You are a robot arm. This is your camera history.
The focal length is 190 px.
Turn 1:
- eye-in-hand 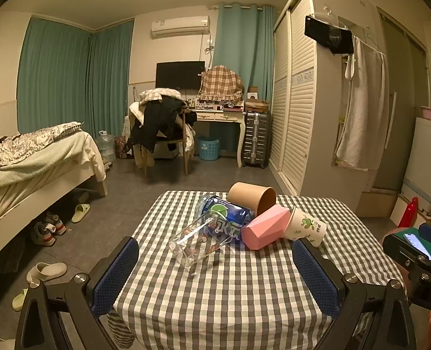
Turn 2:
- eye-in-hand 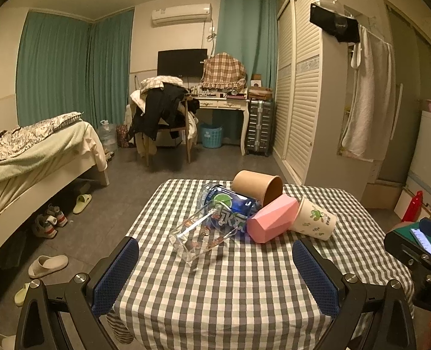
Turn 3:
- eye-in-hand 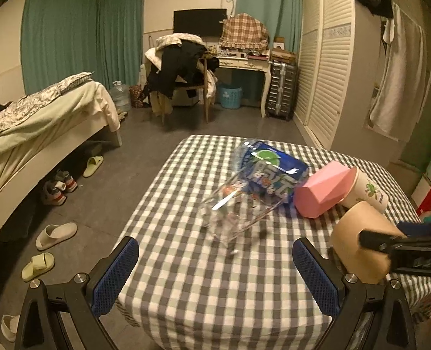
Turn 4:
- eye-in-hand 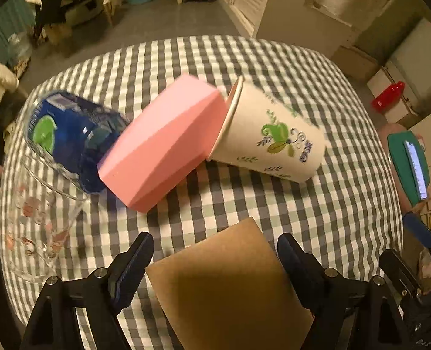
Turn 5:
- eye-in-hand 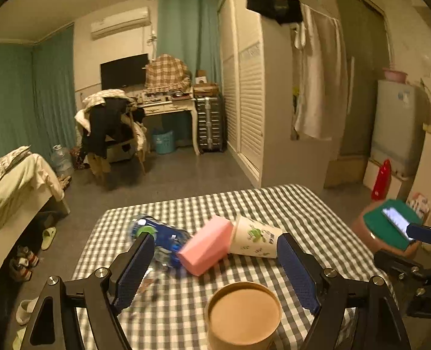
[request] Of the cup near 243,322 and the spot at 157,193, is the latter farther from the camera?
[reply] yes
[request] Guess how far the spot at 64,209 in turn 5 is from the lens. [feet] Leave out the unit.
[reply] 3.9
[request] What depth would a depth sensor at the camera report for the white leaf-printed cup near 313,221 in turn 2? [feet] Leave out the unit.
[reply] 1.0
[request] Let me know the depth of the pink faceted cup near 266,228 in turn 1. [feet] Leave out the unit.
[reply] 1.0
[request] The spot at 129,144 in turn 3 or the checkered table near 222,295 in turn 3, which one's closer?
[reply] checkered table near 222,295 in turn 3
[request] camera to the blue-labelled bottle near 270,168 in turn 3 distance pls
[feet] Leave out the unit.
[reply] 0.8
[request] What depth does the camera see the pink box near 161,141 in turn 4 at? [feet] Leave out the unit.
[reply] 0.4
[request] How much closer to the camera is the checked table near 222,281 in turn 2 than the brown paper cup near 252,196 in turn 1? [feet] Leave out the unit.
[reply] 0.5
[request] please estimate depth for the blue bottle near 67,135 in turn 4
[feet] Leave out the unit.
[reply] 0.3
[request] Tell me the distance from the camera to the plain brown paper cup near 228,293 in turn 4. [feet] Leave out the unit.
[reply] 0.3
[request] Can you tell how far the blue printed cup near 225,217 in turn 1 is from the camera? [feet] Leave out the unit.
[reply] 1.1
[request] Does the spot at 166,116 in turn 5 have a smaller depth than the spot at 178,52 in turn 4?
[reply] no
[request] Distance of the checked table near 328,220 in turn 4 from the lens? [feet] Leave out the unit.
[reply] 0.5
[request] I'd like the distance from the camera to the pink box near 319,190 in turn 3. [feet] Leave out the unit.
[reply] 0.7
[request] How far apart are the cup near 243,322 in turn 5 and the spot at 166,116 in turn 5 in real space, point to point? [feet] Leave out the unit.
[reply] 8.4
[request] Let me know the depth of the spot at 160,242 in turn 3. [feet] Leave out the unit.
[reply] 0.7
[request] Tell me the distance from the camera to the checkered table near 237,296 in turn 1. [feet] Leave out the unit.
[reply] 0.8
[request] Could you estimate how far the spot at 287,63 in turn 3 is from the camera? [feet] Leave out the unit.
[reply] 5.8
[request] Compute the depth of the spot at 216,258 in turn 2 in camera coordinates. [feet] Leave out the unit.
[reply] 0.9
